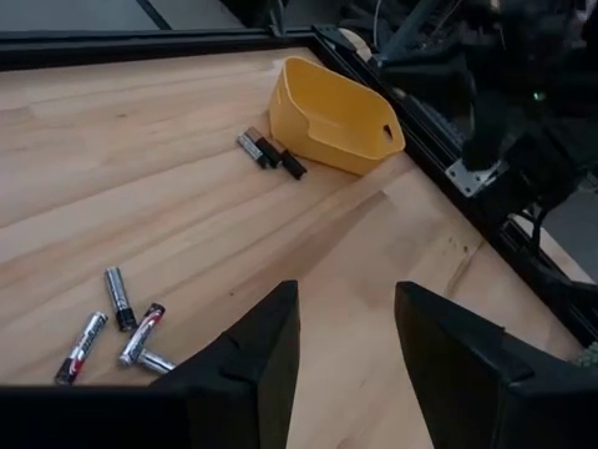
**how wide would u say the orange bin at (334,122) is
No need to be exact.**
~16 centimetres.

